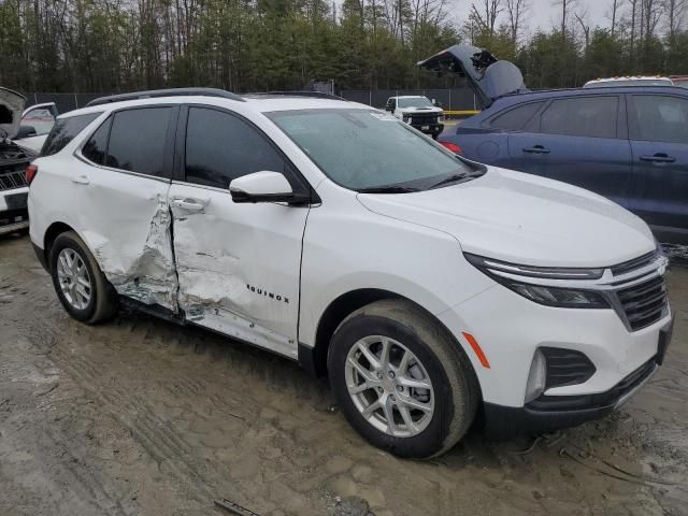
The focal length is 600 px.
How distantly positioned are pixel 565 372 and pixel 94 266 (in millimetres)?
3346

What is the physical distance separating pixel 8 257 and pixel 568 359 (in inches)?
268

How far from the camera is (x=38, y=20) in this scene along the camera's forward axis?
130 ft

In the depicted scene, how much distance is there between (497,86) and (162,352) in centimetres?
451

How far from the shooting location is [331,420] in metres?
3.26

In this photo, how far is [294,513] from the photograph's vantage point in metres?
2.55

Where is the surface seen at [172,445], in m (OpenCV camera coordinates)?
(-0.87, 0.95, 3.06)

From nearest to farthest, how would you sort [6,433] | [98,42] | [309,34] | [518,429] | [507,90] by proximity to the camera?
[518,429] → [6,433] → [507,90] → [98,42] → [309,34]

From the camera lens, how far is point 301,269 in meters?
3.02

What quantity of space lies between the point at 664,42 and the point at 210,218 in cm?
5907

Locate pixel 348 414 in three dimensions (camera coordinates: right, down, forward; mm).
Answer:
(24, 783, 3012)

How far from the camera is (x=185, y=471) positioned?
2848 mm

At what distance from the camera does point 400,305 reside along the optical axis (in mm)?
2734

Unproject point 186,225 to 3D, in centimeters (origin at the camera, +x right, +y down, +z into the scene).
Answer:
(-94, -20, 360)

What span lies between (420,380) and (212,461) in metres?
1.10

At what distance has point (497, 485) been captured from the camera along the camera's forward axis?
2.71m

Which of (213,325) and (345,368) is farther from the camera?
(213,325)

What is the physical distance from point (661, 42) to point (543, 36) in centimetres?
1133

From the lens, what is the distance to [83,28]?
4075 centimetres

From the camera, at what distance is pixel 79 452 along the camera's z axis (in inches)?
119

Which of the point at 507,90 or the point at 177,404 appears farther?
the point at 507,90

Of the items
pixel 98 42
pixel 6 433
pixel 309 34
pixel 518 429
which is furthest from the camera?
pixel 309 34

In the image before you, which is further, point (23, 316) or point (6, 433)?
point (23, 316)
